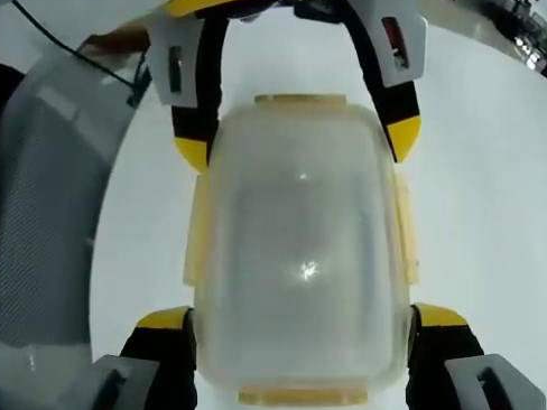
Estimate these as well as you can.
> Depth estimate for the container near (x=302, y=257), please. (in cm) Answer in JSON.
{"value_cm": 14.8}
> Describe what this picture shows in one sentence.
A gripper with black and yellow fingers is around a translucent plastic container with yellowish clips, above a white table.
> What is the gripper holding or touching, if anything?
A translucent plastic container
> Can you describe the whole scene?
Black and yellow gripper fingers reach in from the top and bottom around a cloudy, rectangular plastic container with yellowish tabs on its sides. Beneath it is a white table with a curved edge. A grey textured surface is on the left, along with a thin black cable, and some dark, cluttered items are in the upper right corner.
